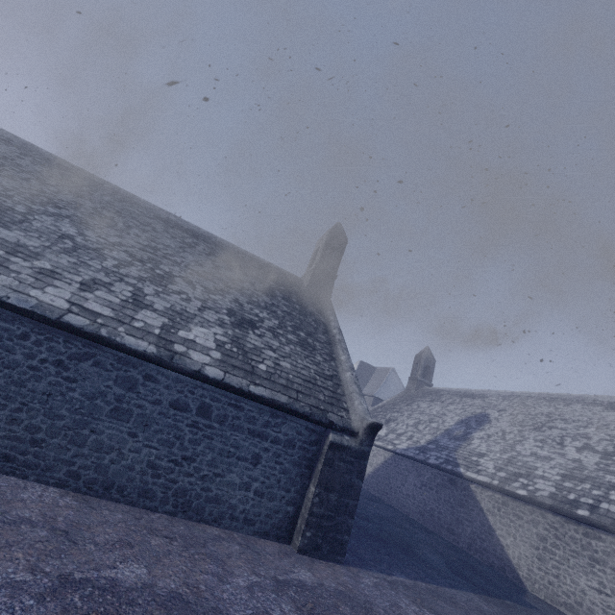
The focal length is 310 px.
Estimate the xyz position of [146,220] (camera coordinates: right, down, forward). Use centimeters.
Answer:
(-645, -348, 1232)

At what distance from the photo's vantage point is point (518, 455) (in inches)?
564

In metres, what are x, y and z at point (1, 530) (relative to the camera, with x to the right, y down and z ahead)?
(-4.18, 3.05, 4.20)

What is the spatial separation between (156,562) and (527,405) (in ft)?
69.3

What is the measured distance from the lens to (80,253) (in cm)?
839

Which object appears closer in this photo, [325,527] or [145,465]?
[145,465]

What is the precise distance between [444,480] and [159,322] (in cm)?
1546

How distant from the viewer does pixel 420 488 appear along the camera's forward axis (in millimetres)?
16469

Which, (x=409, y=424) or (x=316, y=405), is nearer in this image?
(x=316, y=405)

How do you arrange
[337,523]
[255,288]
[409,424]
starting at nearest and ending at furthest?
1. [337,523]
2. [255,288]
3. [409,424]

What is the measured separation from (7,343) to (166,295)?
11.5ft

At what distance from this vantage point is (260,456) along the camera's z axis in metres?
7.34

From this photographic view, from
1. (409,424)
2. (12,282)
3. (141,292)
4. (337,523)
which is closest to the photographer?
(12,282)

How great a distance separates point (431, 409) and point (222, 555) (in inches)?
814

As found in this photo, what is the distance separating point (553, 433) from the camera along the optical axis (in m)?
15.0

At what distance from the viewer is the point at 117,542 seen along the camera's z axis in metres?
4.89

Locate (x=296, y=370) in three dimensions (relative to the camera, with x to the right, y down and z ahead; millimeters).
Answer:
(-326, 1857, 9070)

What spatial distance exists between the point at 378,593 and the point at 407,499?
12123mm

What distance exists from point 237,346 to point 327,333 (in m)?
4.43

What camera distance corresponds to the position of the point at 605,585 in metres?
9.16

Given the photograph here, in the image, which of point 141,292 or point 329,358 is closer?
point 141,292

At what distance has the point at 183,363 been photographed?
7.01 metres

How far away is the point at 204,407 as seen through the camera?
7.11 metres
